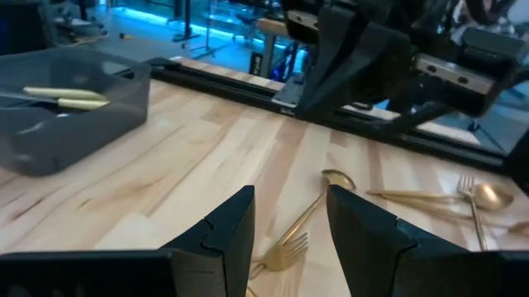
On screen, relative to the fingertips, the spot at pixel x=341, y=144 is higher.
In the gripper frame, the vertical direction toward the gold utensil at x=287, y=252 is down.
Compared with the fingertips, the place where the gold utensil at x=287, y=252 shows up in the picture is lower.
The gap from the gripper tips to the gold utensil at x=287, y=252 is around 16.5cm.
